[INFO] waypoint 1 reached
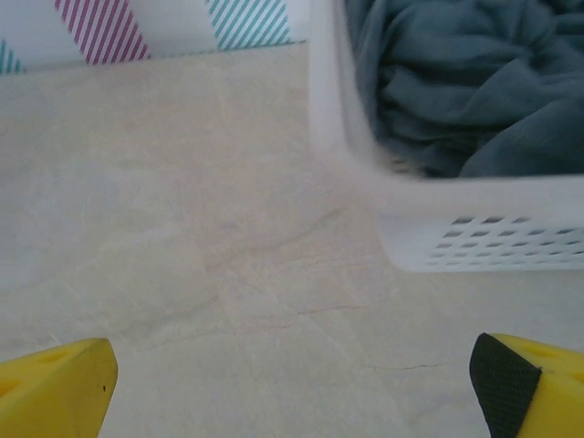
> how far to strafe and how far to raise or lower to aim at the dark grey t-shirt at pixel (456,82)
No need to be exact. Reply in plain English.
The move is 94 millimeters to the right and 53 millimeters up.
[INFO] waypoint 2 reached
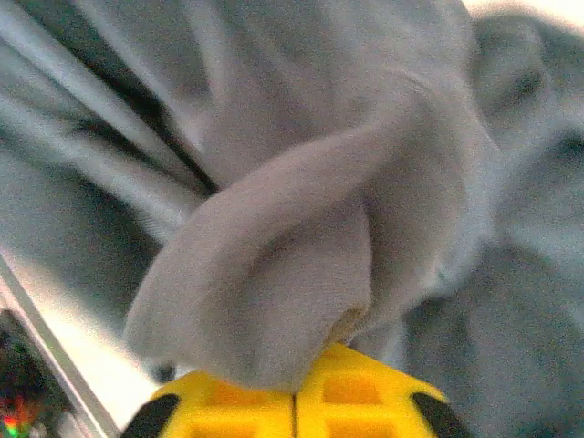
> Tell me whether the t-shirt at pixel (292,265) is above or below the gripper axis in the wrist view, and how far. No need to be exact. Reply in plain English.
35 millimeters up relative to the gripper axis.
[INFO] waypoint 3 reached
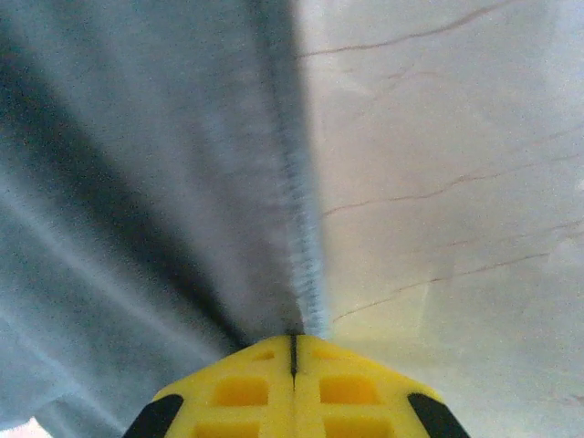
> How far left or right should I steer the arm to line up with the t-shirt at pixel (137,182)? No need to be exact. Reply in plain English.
Around 37 millimeters to the left.
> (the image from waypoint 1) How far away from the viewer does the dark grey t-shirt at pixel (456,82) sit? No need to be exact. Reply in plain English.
Roughly 202 millimeters from the viewpoint.
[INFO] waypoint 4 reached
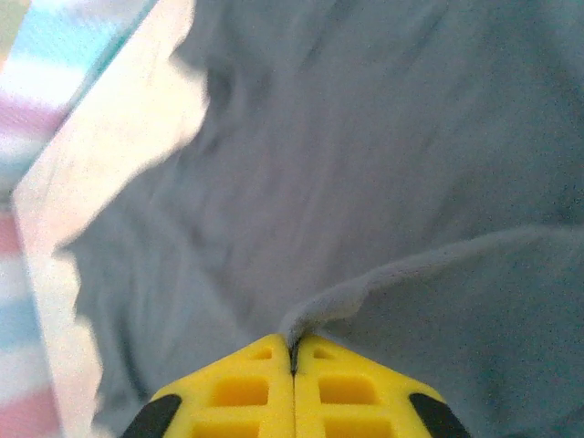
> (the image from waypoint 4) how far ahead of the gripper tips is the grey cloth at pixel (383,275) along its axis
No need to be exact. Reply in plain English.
It's 117 millimeters.
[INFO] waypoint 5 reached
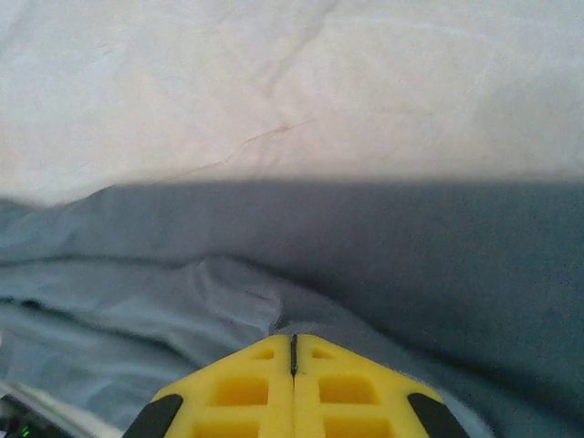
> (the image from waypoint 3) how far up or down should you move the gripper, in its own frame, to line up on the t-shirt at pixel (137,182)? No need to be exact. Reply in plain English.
Target offset 43 millimeters up.
